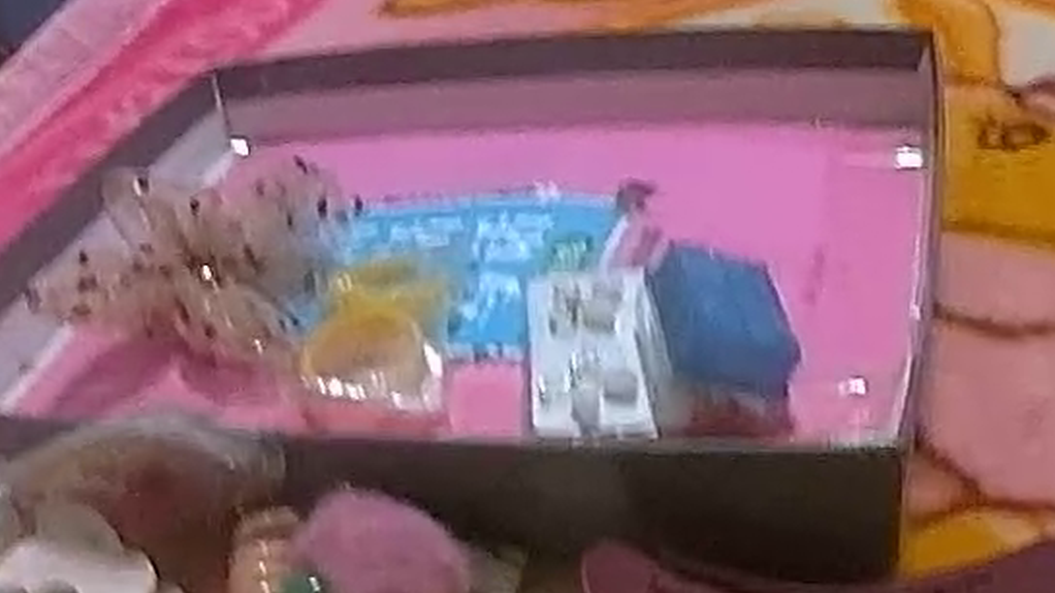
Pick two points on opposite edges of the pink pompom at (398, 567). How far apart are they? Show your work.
Physical size ≈ 3.2 cm
Edges: (321, 578), (468, 559)
Apparent size = sqrt((468 - 321)^2 + (578 - 559)^2) = 148 px
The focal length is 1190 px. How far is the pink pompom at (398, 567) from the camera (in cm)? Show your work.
Distance = focal length * physical size / apparent size = 1190 * 3.2 / 148 = 25.7 cm
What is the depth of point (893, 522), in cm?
25.0
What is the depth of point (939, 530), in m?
0.279
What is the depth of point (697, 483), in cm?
24.9
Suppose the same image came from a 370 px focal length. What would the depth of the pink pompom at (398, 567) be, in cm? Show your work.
Distance = focal length * physical size / apparent size = 370 * 3.2 / 148 = 8.0 cm
